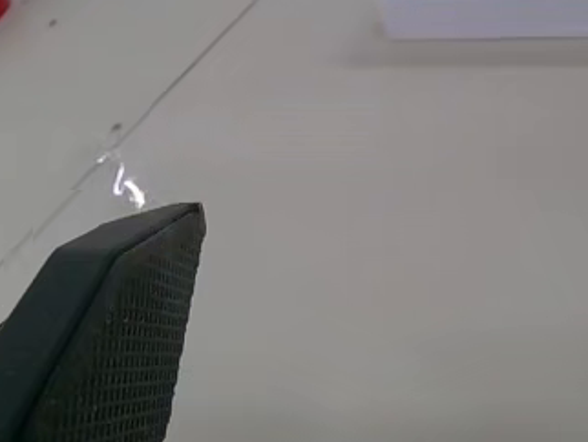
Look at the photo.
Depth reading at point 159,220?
9.4 centimeters.
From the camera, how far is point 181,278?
9.8 centimeters.
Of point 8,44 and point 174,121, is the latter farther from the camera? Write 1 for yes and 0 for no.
0
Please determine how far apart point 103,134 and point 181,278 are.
23.9 centimeters.
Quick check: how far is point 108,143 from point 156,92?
3.6 centimeters.
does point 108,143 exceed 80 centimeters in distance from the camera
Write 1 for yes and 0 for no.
0
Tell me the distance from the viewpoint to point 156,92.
33.5 centimeters.
